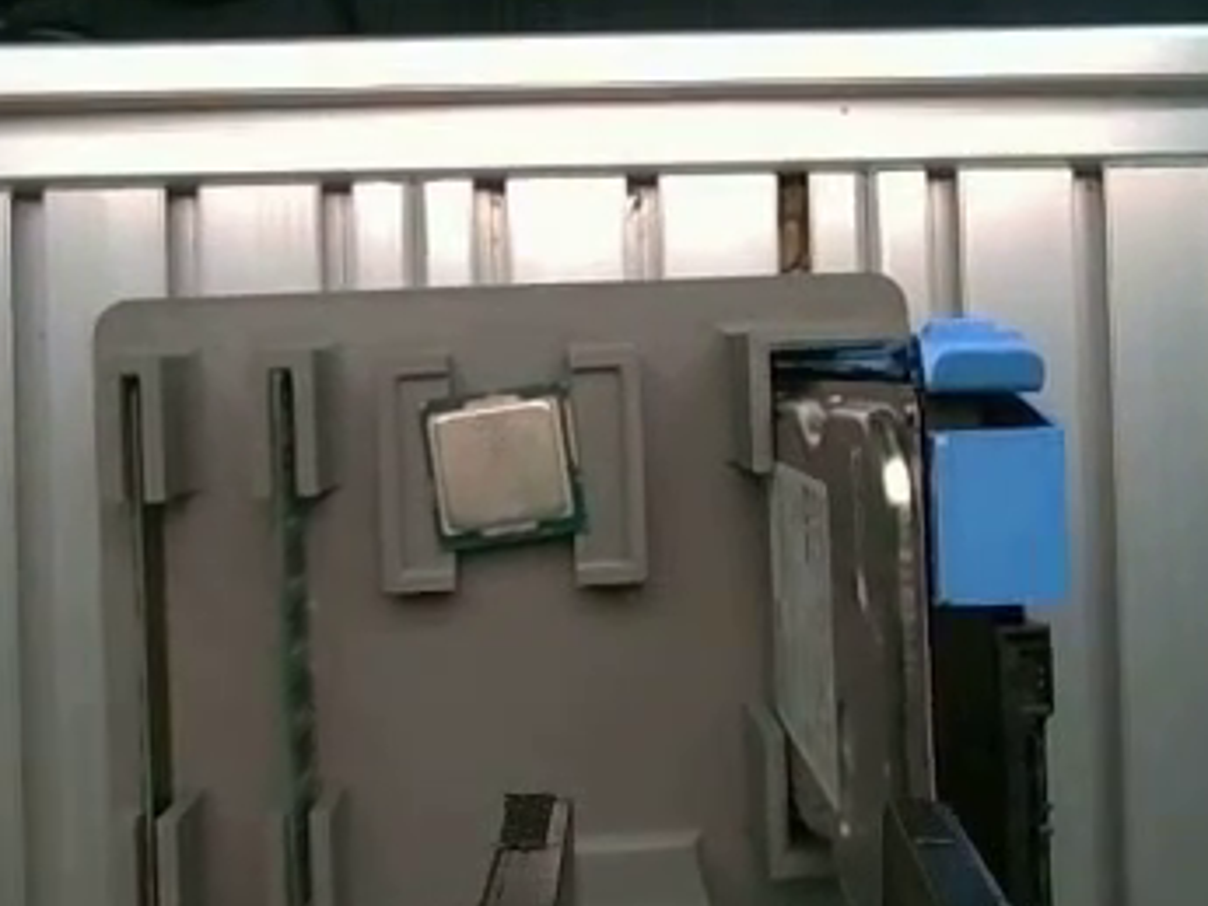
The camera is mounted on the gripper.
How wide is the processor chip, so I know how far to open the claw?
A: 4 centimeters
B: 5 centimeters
A: 4 centimeters
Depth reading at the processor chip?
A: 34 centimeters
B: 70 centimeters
A: 34 centimeters
